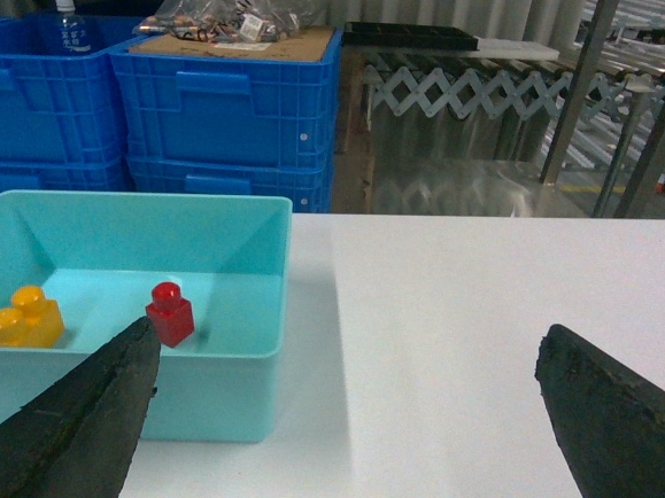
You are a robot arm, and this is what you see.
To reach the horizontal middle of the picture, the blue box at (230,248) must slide right.
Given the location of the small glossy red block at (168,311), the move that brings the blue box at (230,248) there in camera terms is 3.9 centimetres left, 5.3 centimetres down and 10.5 centimetres back.
